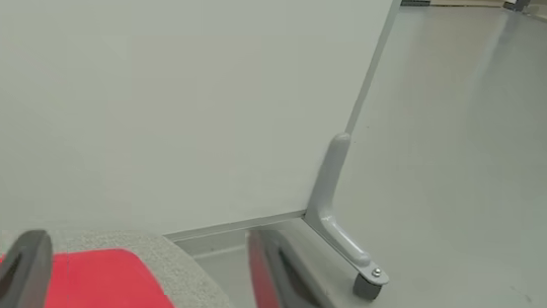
Q1. Any idea how far the surface at x=210, y=98 is from the surface at x=314, y=241?
A1. 45.4cm

Q2. What distance separates the surface at x=132, y=180 from the camera?
A2. 69.5cm

Q3. How far off is the surface at x=314, y=241 from whoever took this picture?
A3. 105.0cm

Q4. Report the point-to-point distance between the surface at x=25, y=35 and the surface at x=144, y=161.
A4. 25.0cm

Q5. Which one is deeper in the image, the surface at x=210, y=98 or the surface at x=395, y=237?
A5. The surface at x=395, y=237

